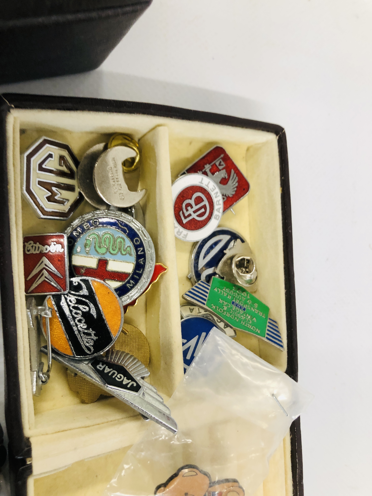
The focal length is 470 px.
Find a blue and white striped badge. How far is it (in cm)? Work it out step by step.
Position in the image: (236, 309)
Edge pixels: (194, 285), (283, 345)
Apparent size = sqrt((283 - 194)**2 + (345 - 285)**2) = 107 px
Actual size ~ 3.4 cm
Distance from the camera = focal length * actual size / apparent size = 470 * 3.4 / 107 = 14.9 cm
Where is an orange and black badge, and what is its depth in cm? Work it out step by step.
Position in the image: (84, 319)
Edge pixels: (62, 353), (106, 284)
Apparent size = sqrt((106 - 62)**2 + (353 - 284)**2) = 82 px
Actual size ~ 2.2 cm
Distance from the camera = focal length * actual size / apparent size = 470 * 2.2 / 82 = 12.6 cm
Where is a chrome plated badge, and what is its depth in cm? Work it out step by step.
Position in the image: (123, 383)
Edge pixels: (43, 346), (177, 427)
Apparent size = sqrt((177 - 43)**2 + (427 - 346)**2) = 157 px
Actual size ~ 4.0 cm
Distance from the camera = focal length * actual size / apparent size = 470 * 4.0 / 157 = 12.0 cm
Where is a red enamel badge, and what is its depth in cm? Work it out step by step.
Position in the image: (222, 175)
Edge pixels: (203, 155), (243, 197)
Apparent size = sqrt((243 - 203)**2 + (197 - 155)**2) = 58 px
Actual size ~ 1.9 cm
Distance from the camera = focal length * actual size / apparent size = 470 * 1.9 / 58 = 15.4 cm
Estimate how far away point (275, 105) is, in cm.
17.2
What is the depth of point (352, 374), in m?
0.187
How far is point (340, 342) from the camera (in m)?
0.186
